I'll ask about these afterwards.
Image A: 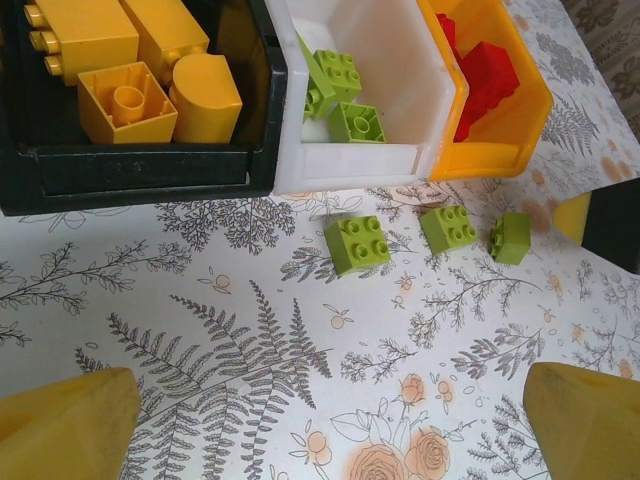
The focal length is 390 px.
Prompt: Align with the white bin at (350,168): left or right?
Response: right

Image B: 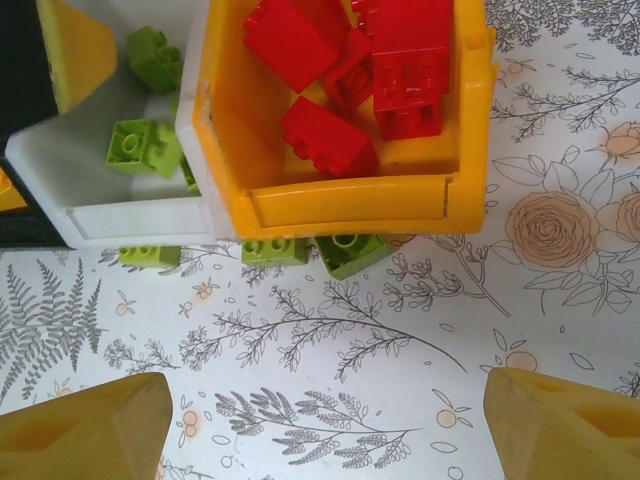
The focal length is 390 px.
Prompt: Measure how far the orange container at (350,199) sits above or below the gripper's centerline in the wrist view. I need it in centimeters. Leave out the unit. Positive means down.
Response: -1.3

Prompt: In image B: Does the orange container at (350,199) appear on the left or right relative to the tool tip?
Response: right

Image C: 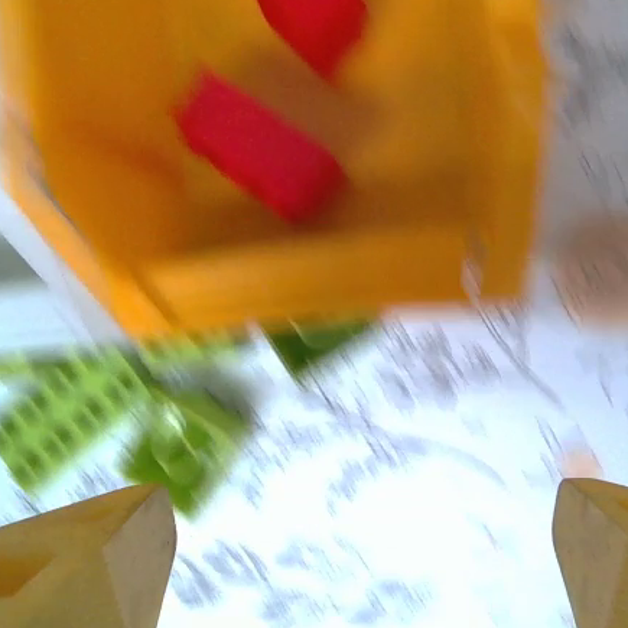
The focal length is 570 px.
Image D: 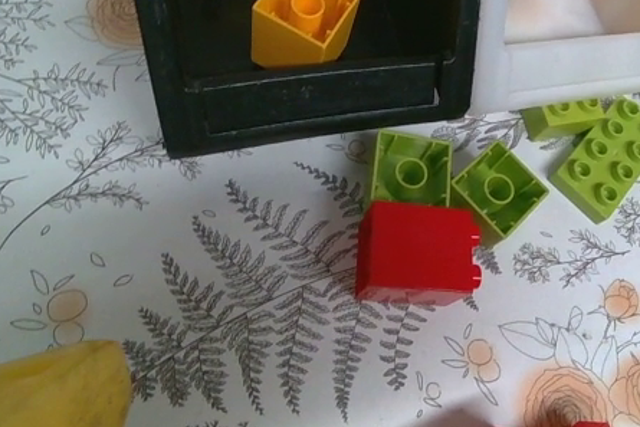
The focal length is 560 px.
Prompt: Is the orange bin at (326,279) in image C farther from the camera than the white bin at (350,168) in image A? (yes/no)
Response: no

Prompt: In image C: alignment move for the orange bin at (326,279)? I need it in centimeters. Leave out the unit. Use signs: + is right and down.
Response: -0.9, -0.9

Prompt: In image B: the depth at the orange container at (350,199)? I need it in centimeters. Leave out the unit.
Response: 17.9

